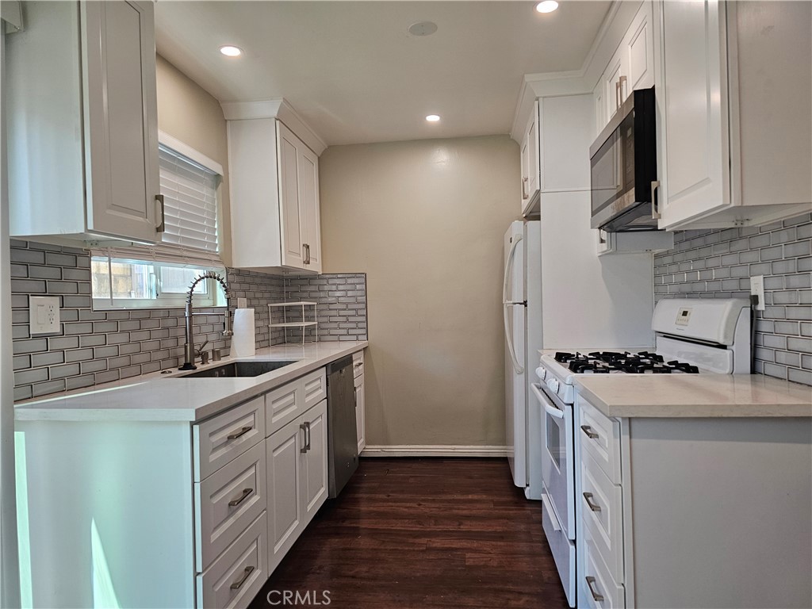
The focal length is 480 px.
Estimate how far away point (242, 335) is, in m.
2.85
